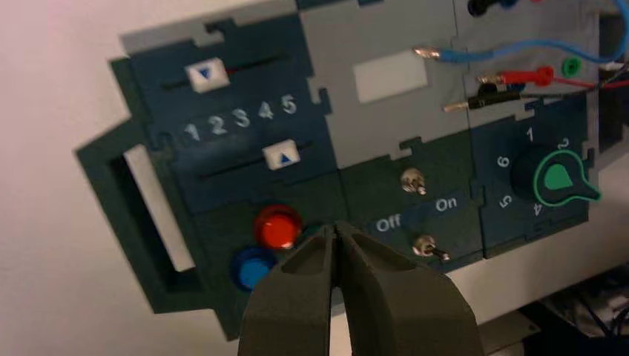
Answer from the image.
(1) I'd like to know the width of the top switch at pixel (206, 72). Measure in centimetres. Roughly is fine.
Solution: The top switch at pixel (206, 72): about 2 cm.
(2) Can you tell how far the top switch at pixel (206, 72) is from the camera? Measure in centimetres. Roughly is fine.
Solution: Roughly 17 cm.
